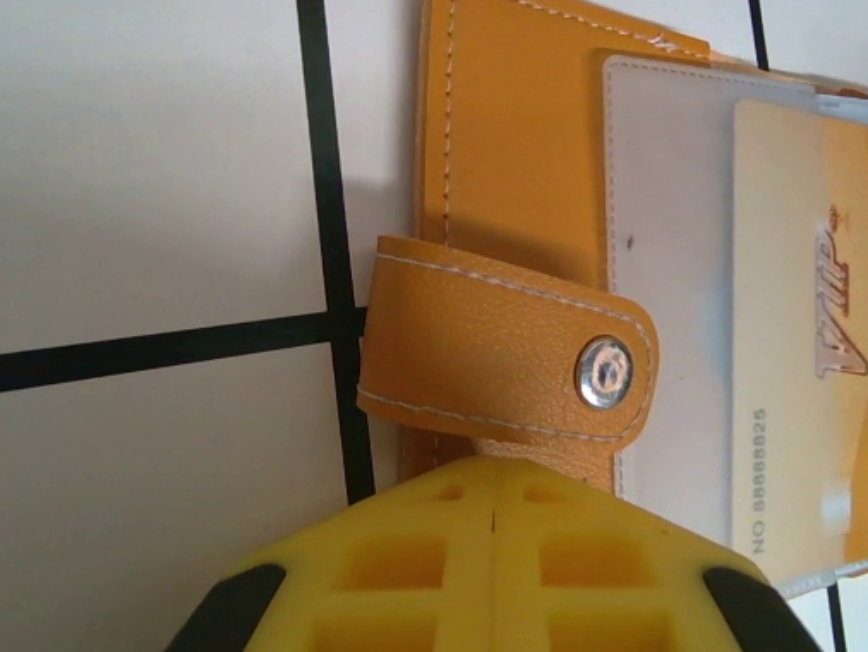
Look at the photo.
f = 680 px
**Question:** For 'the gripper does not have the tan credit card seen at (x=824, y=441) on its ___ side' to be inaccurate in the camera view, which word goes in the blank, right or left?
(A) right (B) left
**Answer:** (A)

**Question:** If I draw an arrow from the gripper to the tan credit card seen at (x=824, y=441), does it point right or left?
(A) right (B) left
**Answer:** (A)

